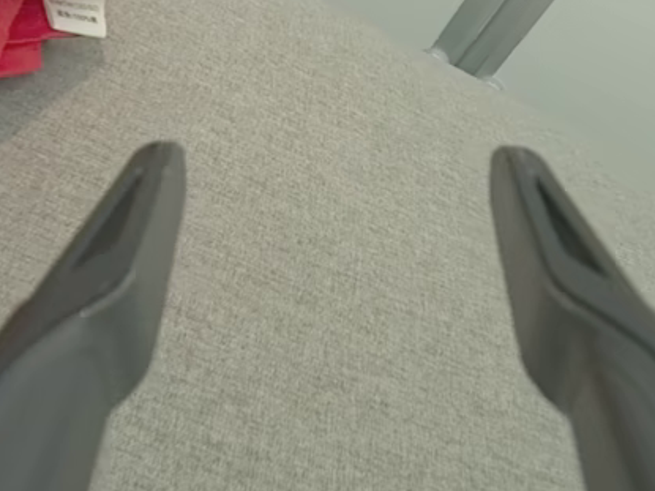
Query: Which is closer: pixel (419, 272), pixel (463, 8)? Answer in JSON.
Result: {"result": "pixel (419, 272)"}
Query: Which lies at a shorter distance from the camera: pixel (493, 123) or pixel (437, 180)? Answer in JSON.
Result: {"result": "pixel (437, 180)"}
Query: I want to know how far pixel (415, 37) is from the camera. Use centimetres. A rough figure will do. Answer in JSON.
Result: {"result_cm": 77}
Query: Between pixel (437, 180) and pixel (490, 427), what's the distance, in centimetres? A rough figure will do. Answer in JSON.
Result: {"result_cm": 12}
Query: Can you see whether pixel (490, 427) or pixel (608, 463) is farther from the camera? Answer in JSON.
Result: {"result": "pixel (490, 427)"}
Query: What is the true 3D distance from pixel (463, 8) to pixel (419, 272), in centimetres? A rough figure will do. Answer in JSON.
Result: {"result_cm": 51}
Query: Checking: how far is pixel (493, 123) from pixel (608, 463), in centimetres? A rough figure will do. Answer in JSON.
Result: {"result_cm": 38}
